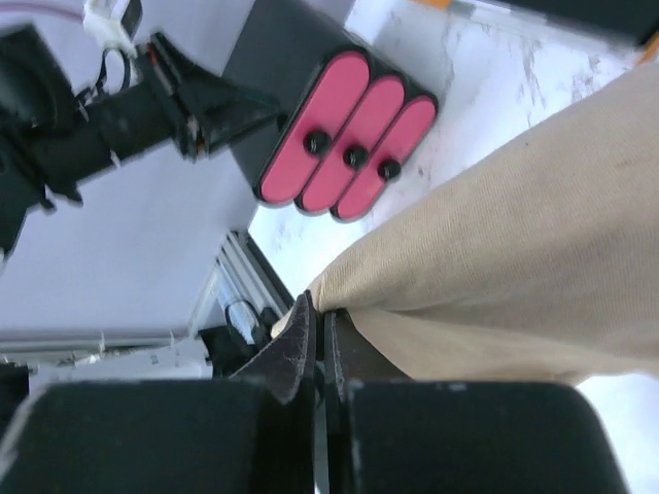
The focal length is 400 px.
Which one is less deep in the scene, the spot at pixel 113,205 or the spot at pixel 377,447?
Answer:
For the spot at pixel 113,205 versus the spot at pixel 377,447, closer to the camera is the spot at pixel 377,447.
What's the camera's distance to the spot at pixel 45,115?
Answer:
The camera sees the spot at pixel 45,115 at a depth of 30.0 centimetres.
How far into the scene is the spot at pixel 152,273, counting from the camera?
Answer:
From the lens, the spot at pixel 152,273 is about 81.7 centimetres away.
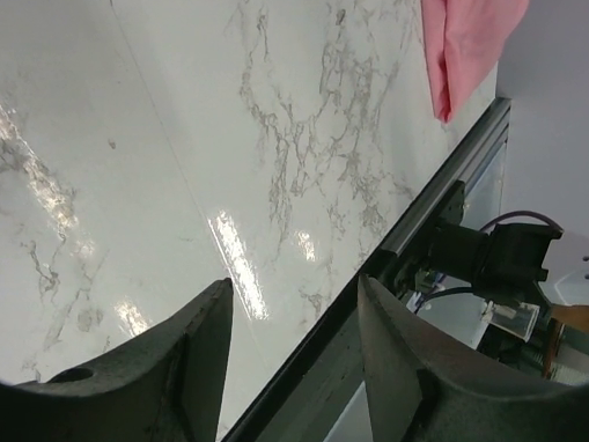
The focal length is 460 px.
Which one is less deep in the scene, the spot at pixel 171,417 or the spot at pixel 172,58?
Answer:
For the spot at pixel 171,417 versus the spot at pixel 172,58, closer to the camera is the spot at pixel 171,417.
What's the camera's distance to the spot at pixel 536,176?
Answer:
The camera sees the spot at pixel 536,176 at a depth of 76.5 centimetres.
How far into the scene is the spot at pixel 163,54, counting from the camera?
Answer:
From the lens, the spot at pixel 163,54 is about 21.3 centimetres away.
